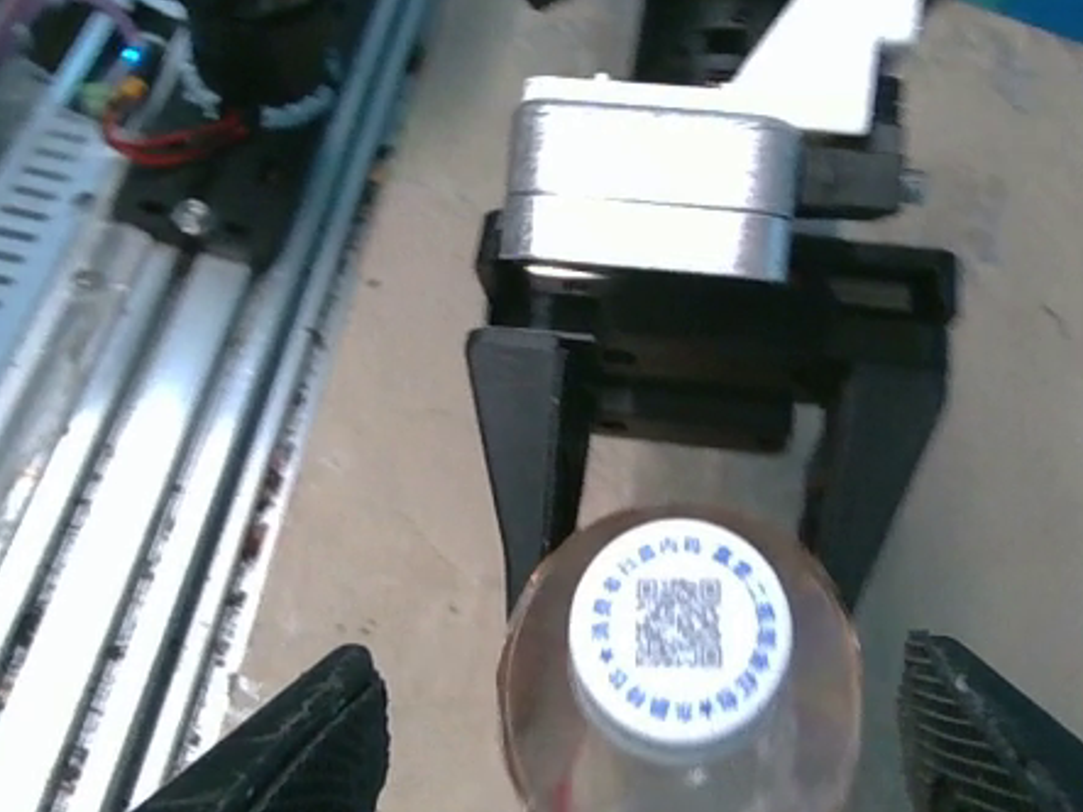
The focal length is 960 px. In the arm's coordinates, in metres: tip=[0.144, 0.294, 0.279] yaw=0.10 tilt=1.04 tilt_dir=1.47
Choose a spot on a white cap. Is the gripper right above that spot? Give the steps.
White cap: at (683, 624)
Going straight down, the gripper lands at: (576, 734)
Gap right in the image ≈ 0.012 m
Gap up in the image ≈ 0.013 m
Image right, in the arm's axes = (cos(yaw), sin(yaw)) = (cos(0.10), sin(0.10)) = (0.995, 0.100)
Image up, in the arm's axes = (-sin(yaw), cos(yaw)) = (-0.100, 0.995)
Move = gap right · image right + gap up · image up = 0.012 · (0.995, 0.100) + 0.013 · (-0.100, 0.995) = (0.011, 0.014) m
Target = tip + move = (0.144, 0.294) + (0.011, 0.014) = (0.155, 0.308) m
Distance to move = √(0.011² + 0.014²) = 0.018 m
Lined up (within 0.02 m)? 0.018 < 0.02, so yes
